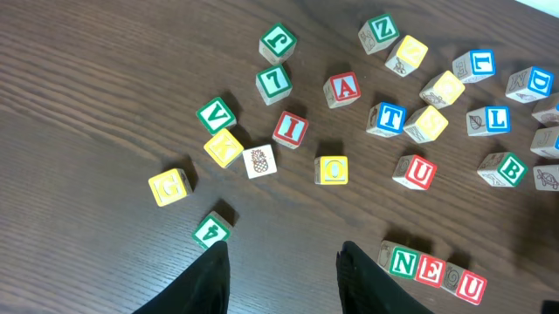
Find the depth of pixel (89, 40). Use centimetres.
The distance between the lens and pixel (89, 40) is 31 centimeters.
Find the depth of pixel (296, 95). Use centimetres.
The distance between the lens and pixel (296, 95) is 33 centimeters.
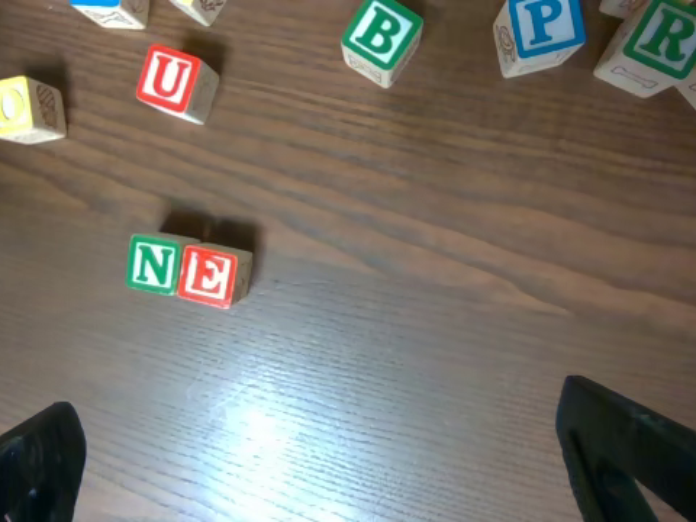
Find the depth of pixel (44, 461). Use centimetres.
The distance between the lens and pixel (44, 461) is 8 centimeters.
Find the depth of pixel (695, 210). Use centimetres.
The distance between the lens and pixel (695, 210) is 25 centimeters.
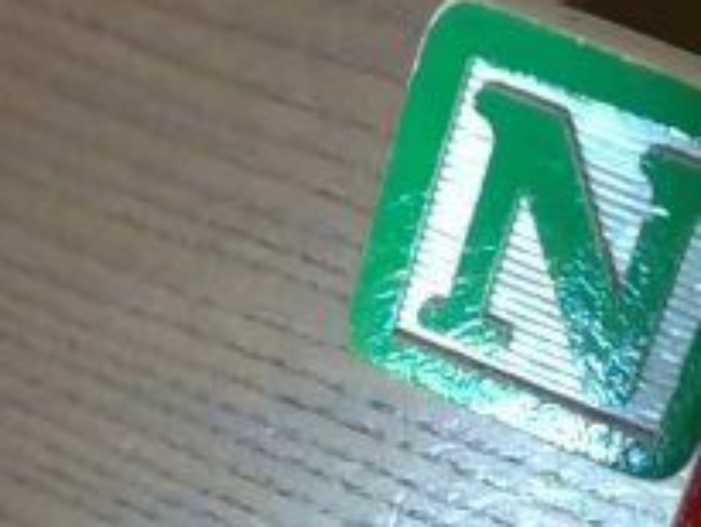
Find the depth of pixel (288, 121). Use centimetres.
The distance between the lens and pixel (288, 121) is 12 centimeters.
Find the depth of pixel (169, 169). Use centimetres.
The distance between the lens and pixel (169, 169) is 13 centimeters.
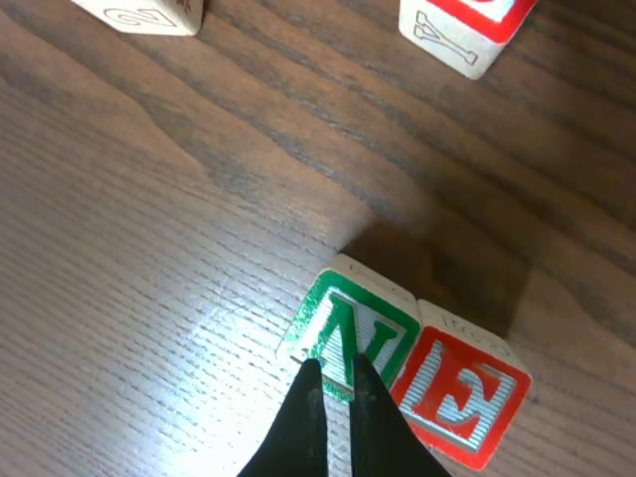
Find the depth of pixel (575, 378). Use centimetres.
The distance between the lens and pixel (575, 378) is 13 centimeters.
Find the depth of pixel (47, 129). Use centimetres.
The distance between the lens and pixel (47, 129) is 15 centimeters.
